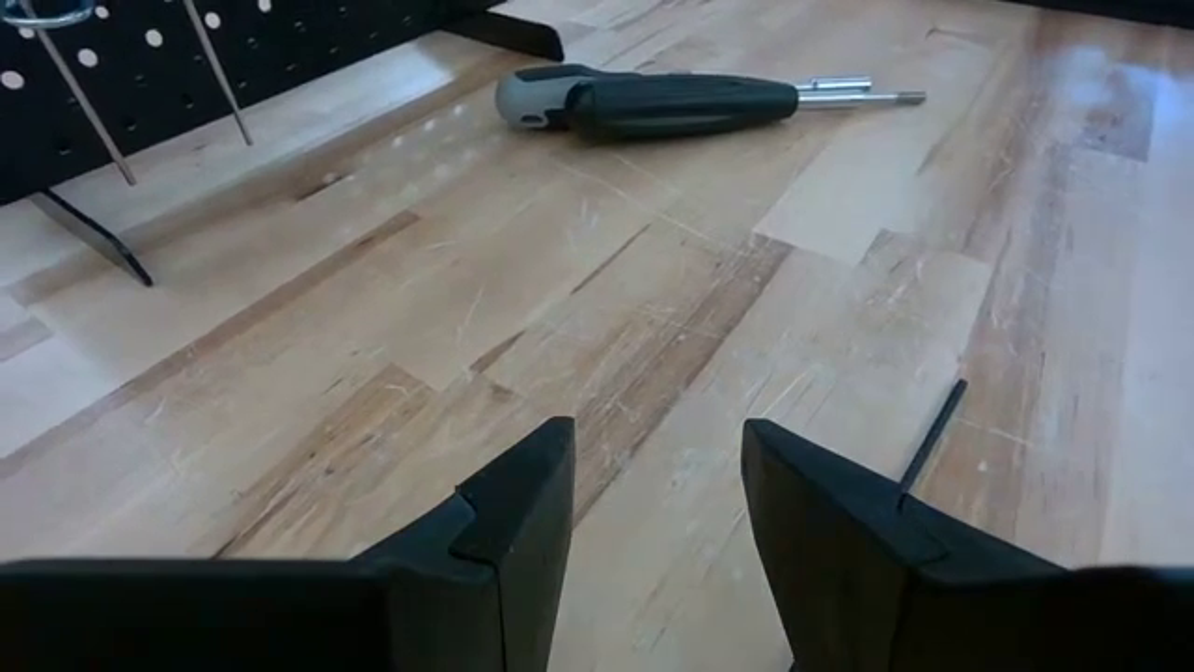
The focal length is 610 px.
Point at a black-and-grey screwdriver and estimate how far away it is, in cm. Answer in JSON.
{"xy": [616, 105], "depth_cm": 28.3}
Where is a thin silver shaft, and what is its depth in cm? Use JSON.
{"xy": [221, 75], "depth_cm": 27.0}
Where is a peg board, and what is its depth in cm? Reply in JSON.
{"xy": [284, 40], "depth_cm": 29.1}
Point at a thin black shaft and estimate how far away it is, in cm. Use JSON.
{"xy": [959, 385], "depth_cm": 19.2}
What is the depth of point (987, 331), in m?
0.21
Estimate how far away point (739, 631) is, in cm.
14.0
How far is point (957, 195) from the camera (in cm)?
26.9
